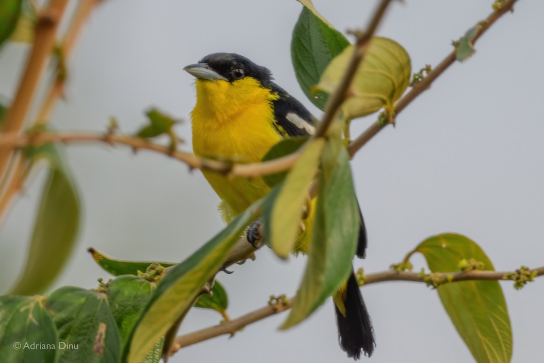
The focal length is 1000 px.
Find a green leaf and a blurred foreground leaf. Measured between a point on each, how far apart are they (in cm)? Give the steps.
Green leaf: pixel (328, 234), depth ≈ 36.2 cm
Blurred foreground leaf: pixel (51, 223), depth ≈ 34.1 cm
Offset in the image plane ≈ 9.6 cm
Depth offset = 36.2 - 34.1 = 2.1 cm
Straight-line distance = sqrt(offset in the image plane^2 + depth offset^2) = sqrt(9.6^2 + 2.1^2) = 9.8 cm
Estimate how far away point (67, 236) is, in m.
0.336
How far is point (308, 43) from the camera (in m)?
0.520
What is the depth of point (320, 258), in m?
0.360
